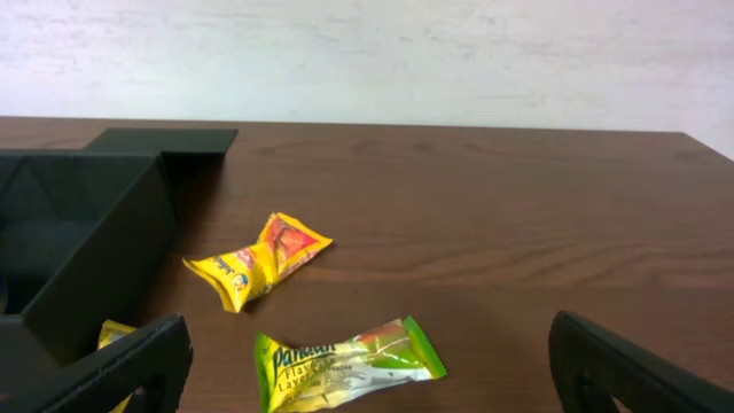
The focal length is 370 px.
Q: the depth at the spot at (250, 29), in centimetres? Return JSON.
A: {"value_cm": 54.2}
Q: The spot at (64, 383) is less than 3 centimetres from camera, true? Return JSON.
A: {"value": false}
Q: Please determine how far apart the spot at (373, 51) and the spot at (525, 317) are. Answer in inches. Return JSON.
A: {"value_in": 16.9}
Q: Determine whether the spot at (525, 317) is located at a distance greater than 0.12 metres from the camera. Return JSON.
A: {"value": true}
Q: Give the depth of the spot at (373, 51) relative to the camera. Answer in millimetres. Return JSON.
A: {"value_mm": 557}
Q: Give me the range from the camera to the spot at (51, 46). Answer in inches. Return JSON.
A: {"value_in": 22.0}
